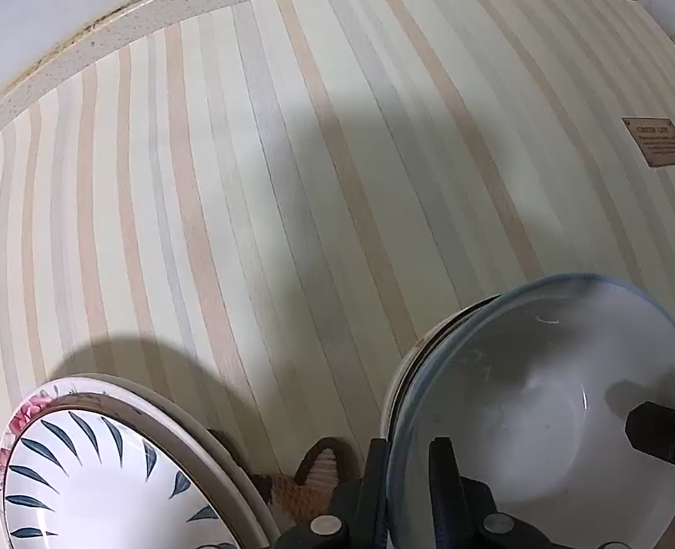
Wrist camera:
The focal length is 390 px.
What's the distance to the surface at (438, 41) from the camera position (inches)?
Approximately 9.7 inches.
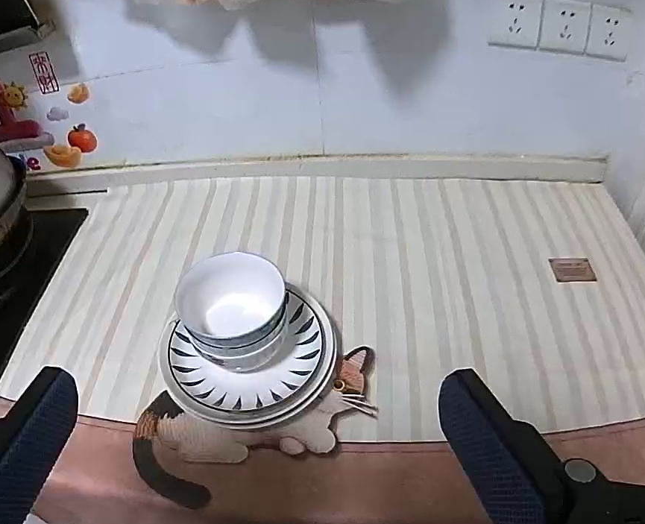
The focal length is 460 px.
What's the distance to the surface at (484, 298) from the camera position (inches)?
Approximately 23.6 inches.
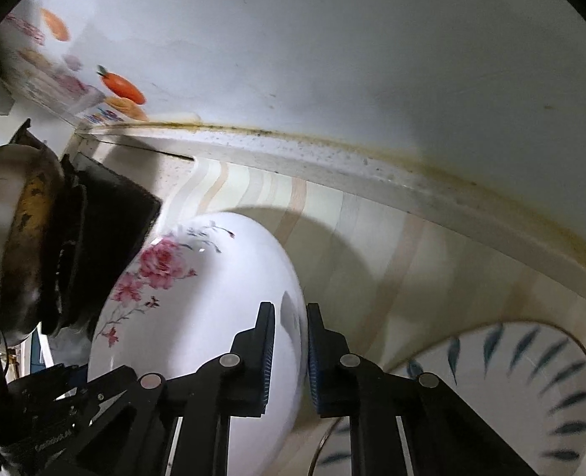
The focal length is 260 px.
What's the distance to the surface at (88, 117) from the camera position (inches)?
Approximately 13.1 inches.
